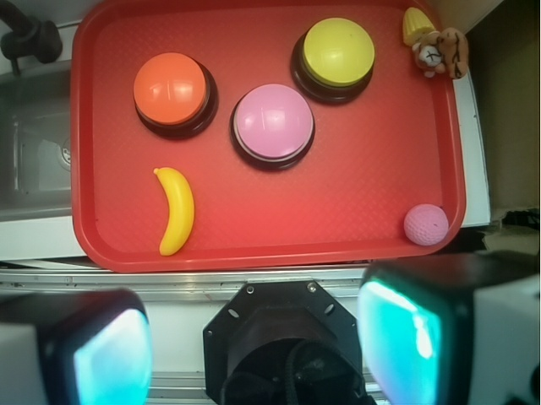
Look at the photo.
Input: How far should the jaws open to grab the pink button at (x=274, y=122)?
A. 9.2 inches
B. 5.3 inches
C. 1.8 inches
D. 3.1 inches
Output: D
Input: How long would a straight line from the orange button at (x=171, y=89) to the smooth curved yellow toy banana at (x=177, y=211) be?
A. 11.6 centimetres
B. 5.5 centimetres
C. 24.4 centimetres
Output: A
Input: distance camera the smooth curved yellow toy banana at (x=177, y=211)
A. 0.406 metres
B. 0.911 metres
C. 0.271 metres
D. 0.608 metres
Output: C
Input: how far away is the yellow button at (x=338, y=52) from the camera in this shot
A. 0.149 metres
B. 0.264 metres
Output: B
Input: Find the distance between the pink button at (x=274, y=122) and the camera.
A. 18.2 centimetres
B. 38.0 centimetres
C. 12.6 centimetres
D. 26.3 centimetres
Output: D
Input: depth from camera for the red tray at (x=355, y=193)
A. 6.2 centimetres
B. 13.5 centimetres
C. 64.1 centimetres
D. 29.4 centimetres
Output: D
